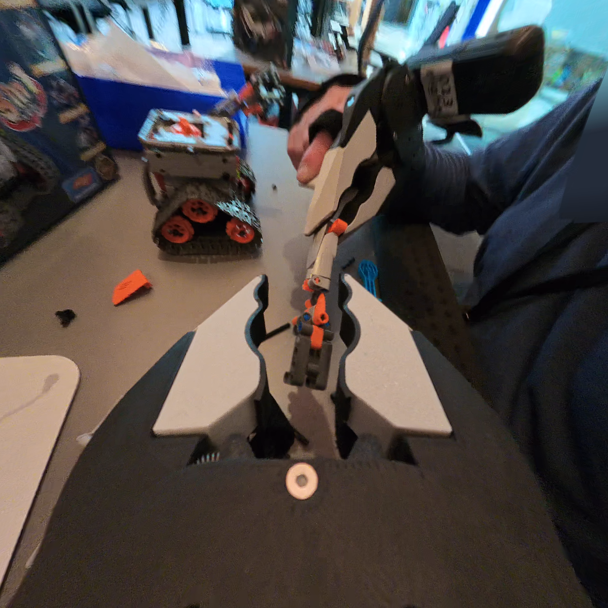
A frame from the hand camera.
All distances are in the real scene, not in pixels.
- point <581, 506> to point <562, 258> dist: 8.3 inches
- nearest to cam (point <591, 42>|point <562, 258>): Point <562, 258>
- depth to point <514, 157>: 12.5 inches
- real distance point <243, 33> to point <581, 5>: 148.4 inches
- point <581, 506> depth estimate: 8.2 inches
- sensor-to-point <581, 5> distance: 103.3 inches
